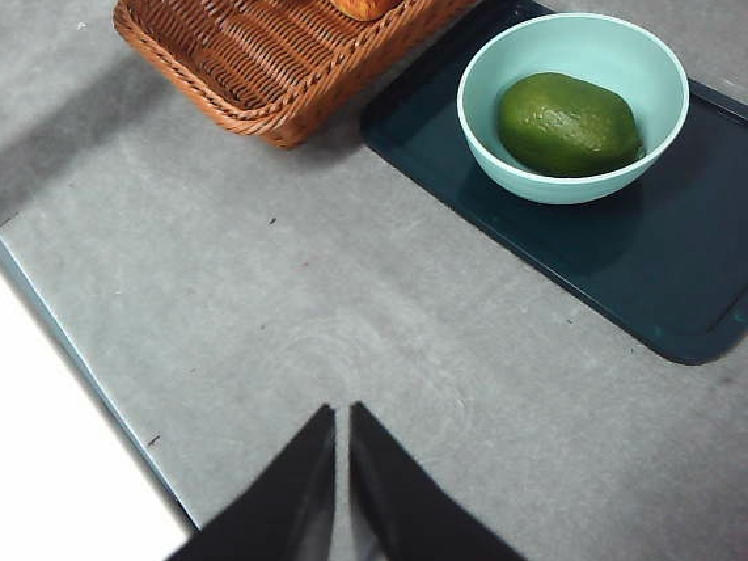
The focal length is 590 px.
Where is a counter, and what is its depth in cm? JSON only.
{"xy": [341, 324], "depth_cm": 35.7}
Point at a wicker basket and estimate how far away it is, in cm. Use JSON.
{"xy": [263, 66], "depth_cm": 45.1}
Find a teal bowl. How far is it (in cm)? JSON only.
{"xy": [575, 185], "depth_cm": 30.4}
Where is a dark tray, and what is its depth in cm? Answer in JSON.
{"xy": [683, 296], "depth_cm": 32.0}
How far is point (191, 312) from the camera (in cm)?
38.2
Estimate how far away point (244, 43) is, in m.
0.464
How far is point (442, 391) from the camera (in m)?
0.328
